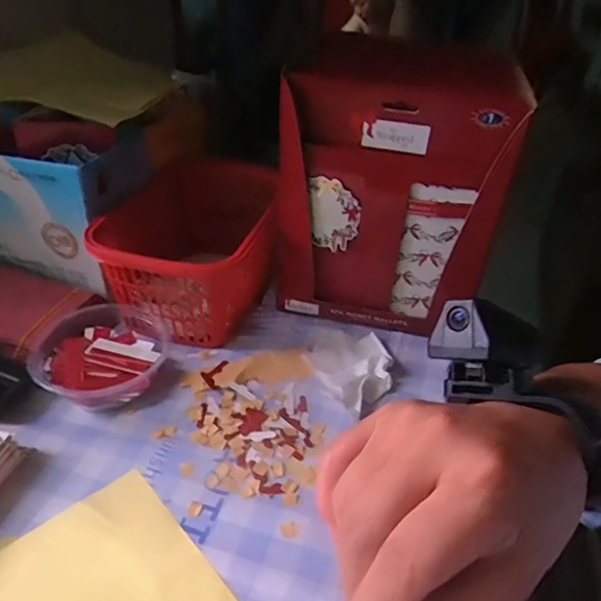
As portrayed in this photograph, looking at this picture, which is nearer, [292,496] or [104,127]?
[292,496]

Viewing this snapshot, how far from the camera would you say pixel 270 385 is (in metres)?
0.48

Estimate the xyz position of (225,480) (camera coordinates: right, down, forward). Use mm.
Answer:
(-57, 138, 401)

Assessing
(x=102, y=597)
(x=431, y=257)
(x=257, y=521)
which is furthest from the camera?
(x=431, y=257)

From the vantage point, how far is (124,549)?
354 mm

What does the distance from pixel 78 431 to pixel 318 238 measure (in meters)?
0.27

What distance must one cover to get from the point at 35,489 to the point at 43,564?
62 millimetres

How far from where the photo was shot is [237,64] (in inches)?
74.18

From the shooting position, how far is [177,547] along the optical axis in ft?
1.17

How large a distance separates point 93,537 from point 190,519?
65mm

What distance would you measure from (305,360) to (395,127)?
225 millimetres

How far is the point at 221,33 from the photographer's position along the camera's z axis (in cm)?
174.6

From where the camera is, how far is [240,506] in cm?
38.7

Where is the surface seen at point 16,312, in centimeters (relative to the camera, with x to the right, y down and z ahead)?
(-26.8, 1.2, 49.5)

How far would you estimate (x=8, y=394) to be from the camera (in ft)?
1.48

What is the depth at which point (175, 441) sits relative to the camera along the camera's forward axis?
42.7cm

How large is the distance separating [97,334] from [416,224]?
313mm

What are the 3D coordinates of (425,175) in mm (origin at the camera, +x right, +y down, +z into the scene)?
(110, -110, 460)

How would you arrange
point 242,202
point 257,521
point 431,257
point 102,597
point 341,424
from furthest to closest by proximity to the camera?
1. point 242,202
2. point 431,257
3. point 341,424
4. point 257,521
5. point 102,597

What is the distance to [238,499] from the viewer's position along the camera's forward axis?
1.281 feet

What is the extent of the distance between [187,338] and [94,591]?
23.7 cm

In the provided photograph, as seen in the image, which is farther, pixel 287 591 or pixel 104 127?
pixel 104 127

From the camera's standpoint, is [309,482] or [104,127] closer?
[309,482]
